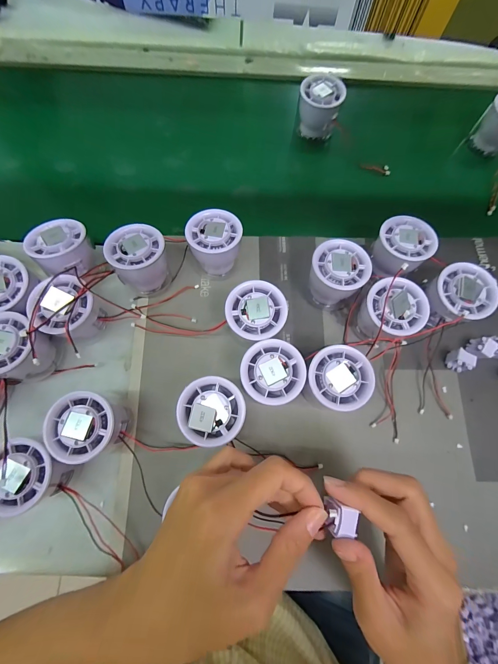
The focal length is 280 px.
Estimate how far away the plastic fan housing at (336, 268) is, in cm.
30.5
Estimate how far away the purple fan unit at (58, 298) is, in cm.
28.6
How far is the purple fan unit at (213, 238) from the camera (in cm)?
31.6
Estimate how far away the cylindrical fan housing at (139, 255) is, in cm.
30.5
